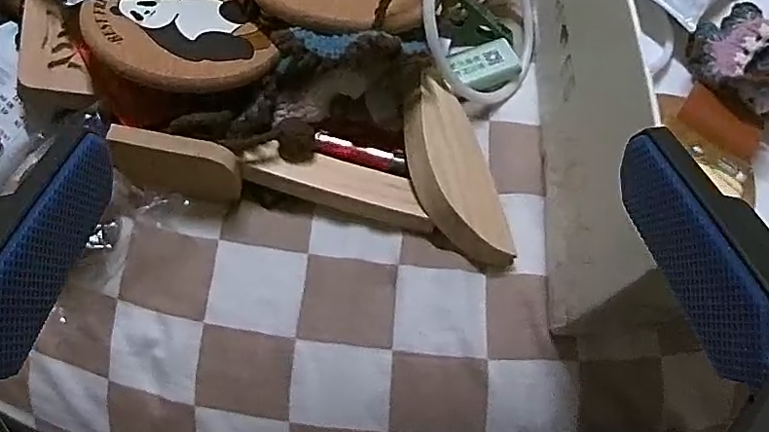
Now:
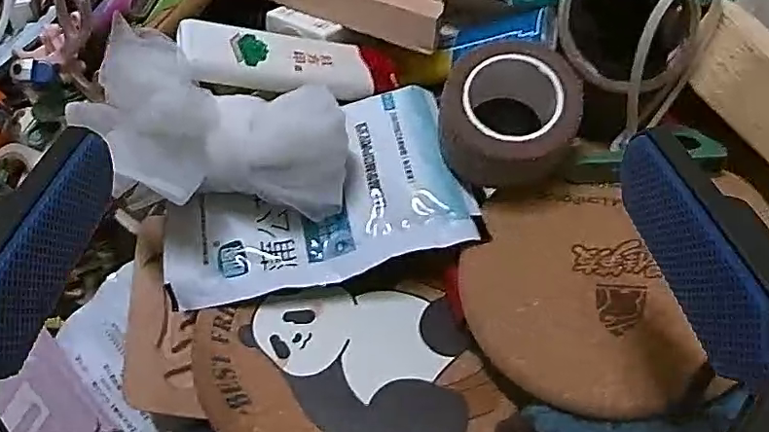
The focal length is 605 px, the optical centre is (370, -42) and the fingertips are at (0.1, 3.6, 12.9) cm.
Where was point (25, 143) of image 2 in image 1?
out of view
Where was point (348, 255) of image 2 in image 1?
out of view
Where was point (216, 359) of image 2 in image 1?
[98, 21]
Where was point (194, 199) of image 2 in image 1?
out of view
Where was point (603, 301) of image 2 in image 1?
out of view
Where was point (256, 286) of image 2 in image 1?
out of view
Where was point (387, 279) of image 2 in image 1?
out of view
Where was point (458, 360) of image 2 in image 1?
[243, 25]
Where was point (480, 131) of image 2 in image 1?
out of view
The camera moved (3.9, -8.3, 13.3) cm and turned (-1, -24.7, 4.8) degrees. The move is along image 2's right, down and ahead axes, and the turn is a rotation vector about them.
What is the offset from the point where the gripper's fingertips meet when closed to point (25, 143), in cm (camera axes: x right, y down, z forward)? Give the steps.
In image 1: out of view, so can't triangulate
Estimated depth: about 25.6 cm
Right of the camera: about -17.3 cm
Down from the camera: about 9.2 cm
Offset = (right, down, depth) - fingertips = (-17.3, 9.2, 25.6) - (0.1, 3.6, 12.9) = (-17.4, 5.6, 12.7) cm
If I closed now, would that point be between the fingertips? no
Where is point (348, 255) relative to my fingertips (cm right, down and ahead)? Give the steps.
In image 1: out of view, so can't triangulate
Estimated depth: about 15.6 cm
Right of the camera: about -0.6 cm
Down from the camera: about 8.4 cm
Offset = (right, down, depth) - fingertips = (-0.6, 8.4, 15.6) - (0.1, 3.6, 12.9) = (-0.7, 4.8, 2.7) cm
If I closed now, would that point be between the fingertips? no
